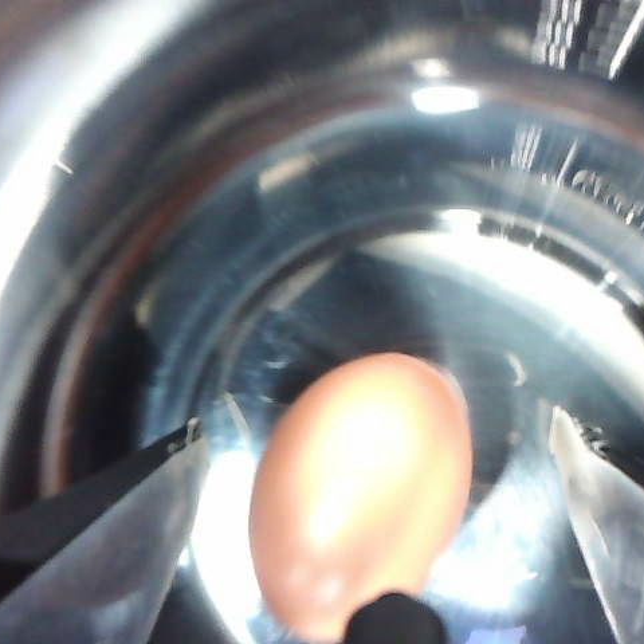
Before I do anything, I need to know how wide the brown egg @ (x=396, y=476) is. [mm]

Best guess: 38 mm.

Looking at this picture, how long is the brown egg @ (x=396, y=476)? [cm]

close to 5.4 cm

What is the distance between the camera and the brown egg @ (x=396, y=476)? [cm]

Roughly 10.6 cm.

